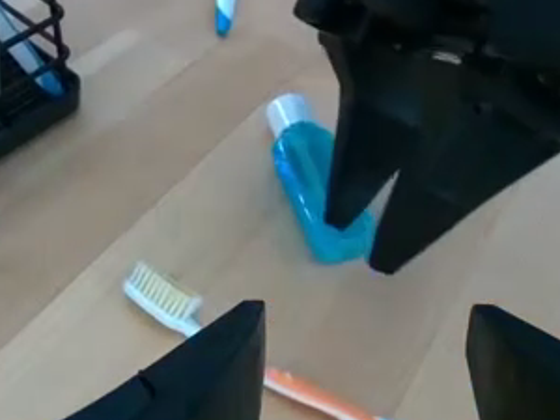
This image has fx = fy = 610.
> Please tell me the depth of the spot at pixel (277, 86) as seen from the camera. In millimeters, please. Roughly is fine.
346
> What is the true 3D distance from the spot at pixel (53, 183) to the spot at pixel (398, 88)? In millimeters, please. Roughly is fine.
162
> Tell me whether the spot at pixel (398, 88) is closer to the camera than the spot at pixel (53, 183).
yes
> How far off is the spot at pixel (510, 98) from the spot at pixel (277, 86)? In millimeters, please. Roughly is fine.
191
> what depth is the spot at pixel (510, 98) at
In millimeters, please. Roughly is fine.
172
